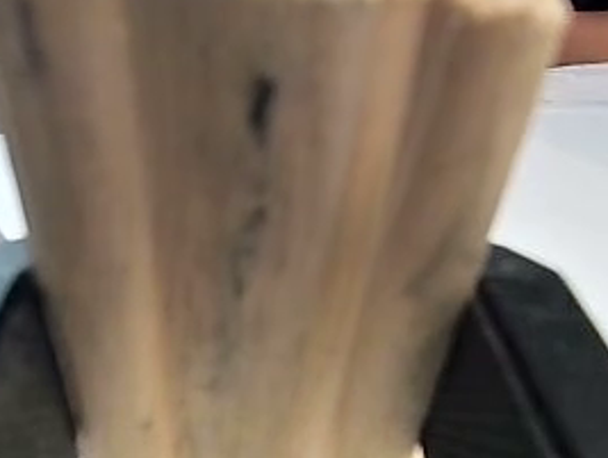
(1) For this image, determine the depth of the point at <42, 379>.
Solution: Around 0.068 m.
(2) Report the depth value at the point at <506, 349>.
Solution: Around 0.065 m.
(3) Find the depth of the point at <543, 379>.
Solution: Around 0.063 m.
